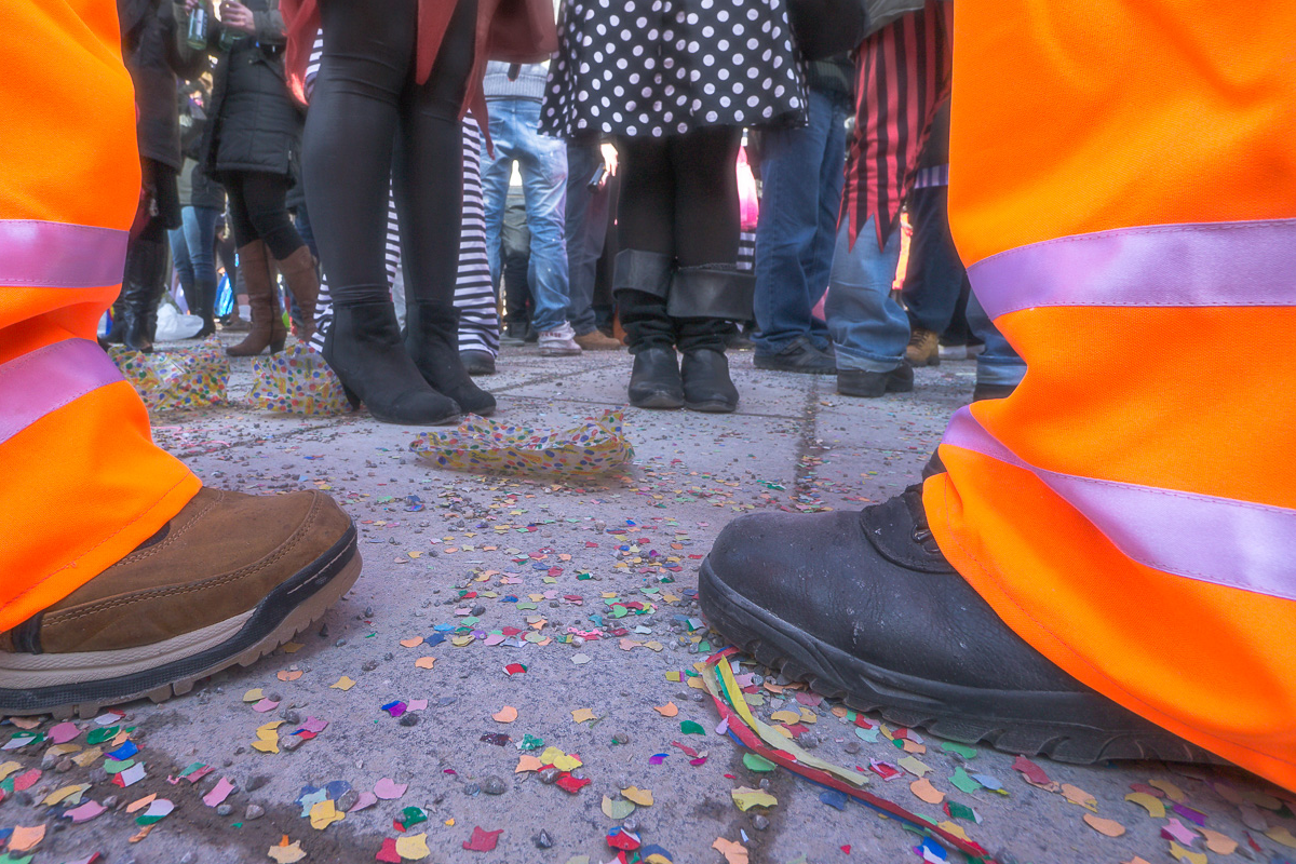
Operator: Say the depth of the black leather shoe at (903, 637).
Robot: 0.424 m
Operator: Looking at this photo, what's the depth of the shoe sole at (942, 700)?
Robot: 0.411 m
